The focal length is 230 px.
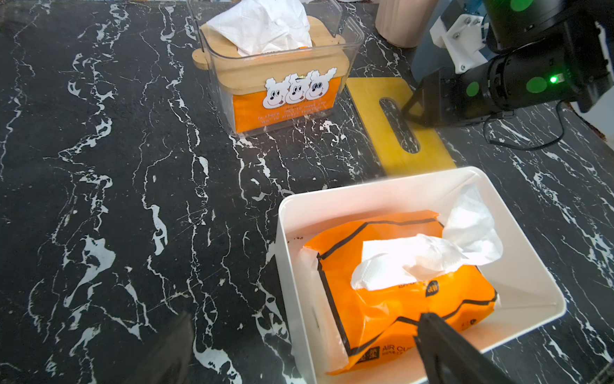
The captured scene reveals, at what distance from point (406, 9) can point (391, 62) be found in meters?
0.082

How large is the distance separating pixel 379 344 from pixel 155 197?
246 millimetres

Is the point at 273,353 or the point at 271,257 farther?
the point at 271,257

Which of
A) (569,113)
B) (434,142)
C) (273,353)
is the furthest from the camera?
(569,113)

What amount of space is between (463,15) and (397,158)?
19.4cm

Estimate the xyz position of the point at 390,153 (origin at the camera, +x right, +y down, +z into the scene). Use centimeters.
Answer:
(12.2, -5.4, 34.4)

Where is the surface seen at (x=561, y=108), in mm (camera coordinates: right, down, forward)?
(542, -166, 496)

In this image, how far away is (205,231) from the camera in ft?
0.801

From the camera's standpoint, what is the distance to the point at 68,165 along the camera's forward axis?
9.73 inches

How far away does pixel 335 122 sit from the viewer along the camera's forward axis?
0.351m

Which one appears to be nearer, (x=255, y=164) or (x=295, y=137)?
(x=255, y=164)

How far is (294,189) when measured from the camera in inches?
11.26

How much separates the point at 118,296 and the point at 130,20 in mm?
390

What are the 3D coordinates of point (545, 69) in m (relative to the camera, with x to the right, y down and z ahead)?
(0.229, -0.109, 0.223)

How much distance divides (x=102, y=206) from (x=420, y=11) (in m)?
0.553

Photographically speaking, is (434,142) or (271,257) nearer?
(271,257)

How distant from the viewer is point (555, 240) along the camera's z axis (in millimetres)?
328

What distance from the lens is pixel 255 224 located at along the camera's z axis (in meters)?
0.257

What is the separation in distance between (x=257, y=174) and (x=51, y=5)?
0.406 meters

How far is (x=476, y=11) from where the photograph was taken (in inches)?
12.24

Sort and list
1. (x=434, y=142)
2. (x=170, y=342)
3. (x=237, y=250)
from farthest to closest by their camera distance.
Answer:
(x=434, y=142)
(x=237, y=250)
(x=170, y=342)

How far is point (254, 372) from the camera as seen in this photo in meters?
0.199

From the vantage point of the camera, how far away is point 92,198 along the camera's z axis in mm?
237
